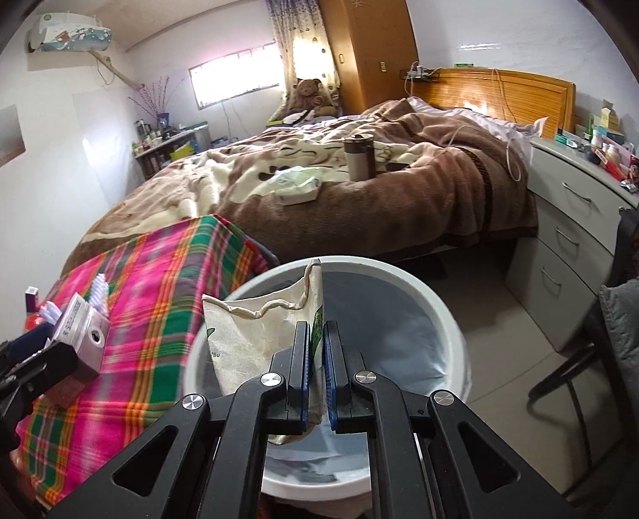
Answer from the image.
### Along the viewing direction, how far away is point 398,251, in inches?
Estimated at 24 in.

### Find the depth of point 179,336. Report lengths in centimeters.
23 cm from the camera.

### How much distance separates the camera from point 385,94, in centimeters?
It's roughly 161 cm from the lens.

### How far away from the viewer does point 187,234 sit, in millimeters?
The camera is 411 mm from point 187,234.

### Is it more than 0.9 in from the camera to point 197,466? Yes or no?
yes

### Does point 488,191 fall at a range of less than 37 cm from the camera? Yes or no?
no

